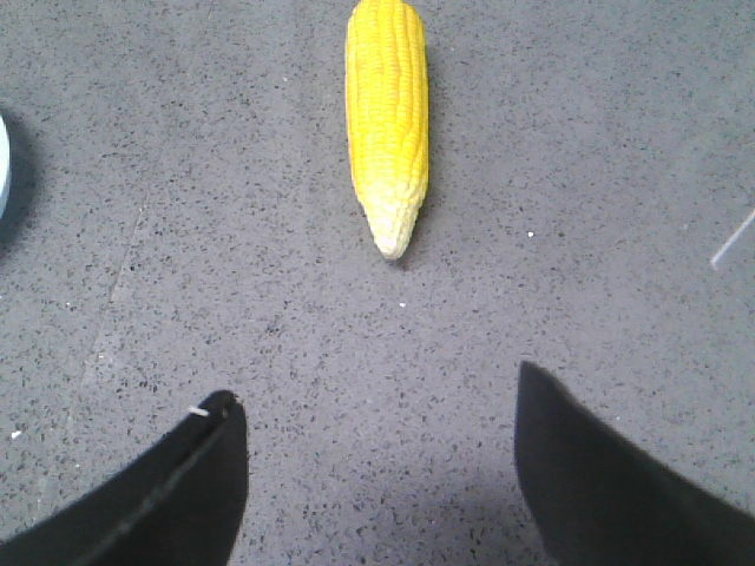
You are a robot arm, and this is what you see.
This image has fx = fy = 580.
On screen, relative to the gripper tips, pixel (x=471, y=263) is higher.
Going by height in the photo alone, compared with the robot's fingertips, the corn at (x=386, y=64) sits higher.
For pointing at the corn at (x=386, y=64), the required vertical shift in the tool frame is up.
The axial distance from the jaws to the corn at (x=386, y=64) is 25.5 centimetres.
